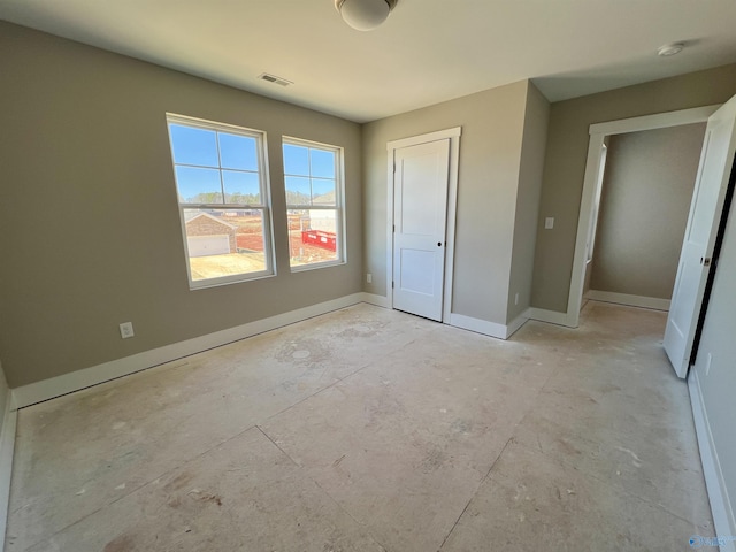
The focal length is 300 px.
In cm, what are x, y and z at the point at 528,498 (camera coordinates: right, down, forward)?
(74, 103, 139)

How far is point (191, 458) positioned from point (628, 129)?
4.34 m

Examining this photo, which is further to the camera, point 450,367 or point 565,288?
point 565,288

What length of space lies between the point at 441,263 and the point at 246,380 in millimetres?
2324

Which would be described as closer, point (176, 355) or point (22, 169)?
point (22, 169)

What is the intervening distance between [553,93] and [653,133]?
6.69 feet

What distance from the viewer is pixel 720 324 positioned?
1795 millimetres

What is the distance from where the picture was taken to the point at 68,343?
2.19 m

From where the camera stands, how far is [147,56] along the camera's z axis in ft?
7.36

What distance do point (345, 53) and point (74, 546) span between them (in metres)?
3.03

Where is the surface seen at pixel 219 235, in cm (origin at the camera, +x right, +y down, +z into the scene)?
(-144, -40, 291)

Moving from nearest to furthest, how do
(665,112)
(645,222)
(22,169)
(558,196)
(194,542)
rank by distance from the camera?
(194,542)
(22,169)
(665,112)
(558,196)
(645,222)

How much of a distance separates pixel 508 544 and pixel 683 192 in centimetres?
478

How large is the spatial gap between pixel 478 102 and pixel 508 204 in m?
1.04

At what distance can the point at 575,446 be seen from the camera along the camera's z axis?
1689 millimetres

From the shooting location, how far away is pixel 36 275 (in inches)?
80.0

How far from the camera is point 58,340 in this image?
2148mm

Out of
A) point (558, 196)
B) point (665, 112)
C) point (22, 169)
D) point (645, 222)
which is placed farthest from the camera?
point (645, 222)

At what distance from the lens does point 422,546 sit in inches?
47.0

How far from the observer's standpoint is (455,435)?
1786mm

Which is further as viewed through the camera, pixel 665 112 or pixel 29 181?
pixel 665 112

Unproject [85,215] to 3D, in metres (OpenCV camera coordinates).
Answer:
(-2.04, -0.44, 2.17)

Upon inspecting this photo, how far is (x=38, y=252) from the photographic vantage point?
6.64 ft
